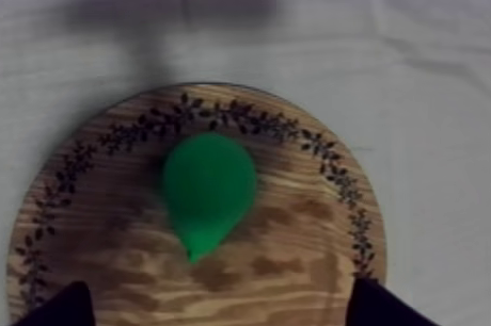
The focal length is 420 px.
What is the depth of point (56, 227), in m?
0.275
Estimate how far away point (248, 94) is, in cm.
29.5
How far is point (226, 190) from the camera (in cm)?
25.3
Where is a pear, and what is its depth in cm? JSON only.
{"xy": [208, 192], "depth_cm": 25.1}
